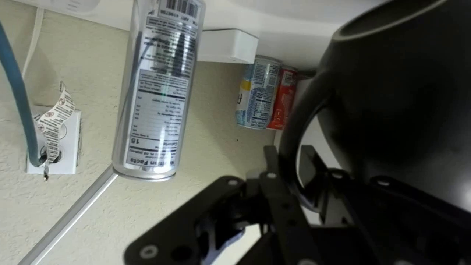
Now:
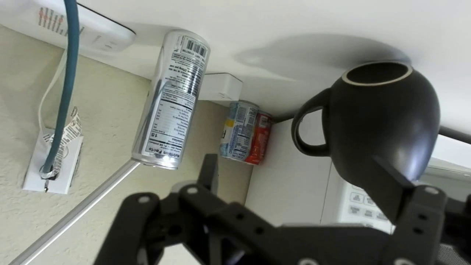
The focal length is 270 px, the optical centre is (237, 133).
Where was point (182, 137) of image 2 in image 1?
[175, 137]
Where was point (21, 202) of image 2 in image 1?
[29, 186]
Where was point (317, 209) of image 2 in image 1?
hidden
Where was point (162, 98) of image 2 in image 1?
[139, 89]
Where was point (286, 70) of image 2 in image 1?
[319, 25]
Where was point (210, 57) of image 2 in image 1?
[207, 14]
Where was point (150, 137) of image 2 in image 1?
[130, 144]
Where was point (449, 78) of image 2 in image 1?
out of view
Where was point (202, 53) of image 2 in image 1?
[192, 12]
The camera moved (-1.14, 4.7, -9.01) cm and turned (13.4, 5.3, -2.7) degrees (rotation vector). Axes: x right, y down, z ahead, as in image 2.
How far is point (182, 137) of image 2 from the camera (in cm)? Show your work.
Match in image 1: (175, 137)
Lens distortion: small
With the camera's turn undone = (175, 137) rotated by (-13.4, -5.3, 2.7) degrees = (144, 199)
Disparity in y = 199 - 137 = 62 px
Pixels from centre = 199 - 133 = 66 px
Depth = (focal length * move down - pixels from centre * move ahead) / disparity = (270 * 4.7 - 66 * (-9.01)) / 62 = (1269 - (-594.66)) / 62 = 1863.66 / 62 = 30.1 cm
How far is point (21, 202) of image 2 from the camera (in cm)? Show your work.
Match in image 1: (29, 186)
Lens distortion: small
With the camera's turn undone = (29, 186) rotated by (-13.4, -5.3, 2.7) degrees = (-37, 251)
Disparity in x = -37 - 21 = -58 px
Pixels from centre = -37 - 237 = -274 px
Depth = (focal length * move right - pixels from centre * move ahead) / disparity = (270 * (-1.14) - (-274) * (-9.01)) / (-58) = (-307.8 - 2468.74) / (-58) = -2776.54 / (-58) = 47.9 cm
